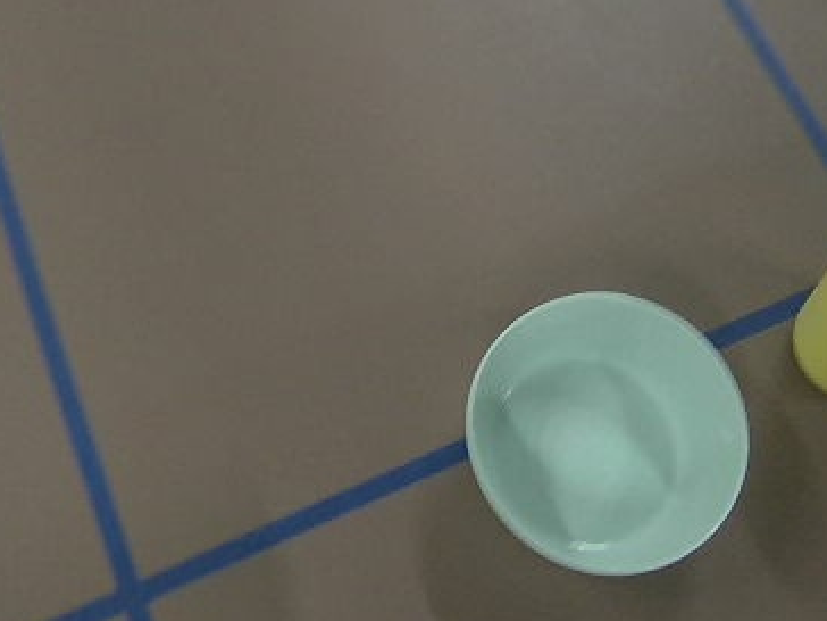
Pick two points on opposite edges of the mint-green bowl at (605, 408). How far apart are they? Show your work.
Physical span ≈ 12.1 cm
Edge pixels: (607, 294), (607, 574)
Span in pixels = 574 - 294 = 280 px
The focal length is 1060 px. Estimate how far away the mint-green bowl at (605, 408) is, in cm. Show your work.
Depth = focal length · physical span / span in pixels = 1060 · 12.1 / 280 = 45.8 cm
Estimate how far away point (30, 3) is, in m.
0.57
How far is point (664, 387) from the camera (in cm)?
48.5
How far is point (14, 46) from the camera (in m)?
0.56
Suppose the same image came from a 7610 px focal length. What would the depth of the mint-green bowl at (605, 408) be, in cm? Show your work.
Depth = focal length · physical span / span in pixels = 7610 · 12.1 / 280 = 328.9 cm
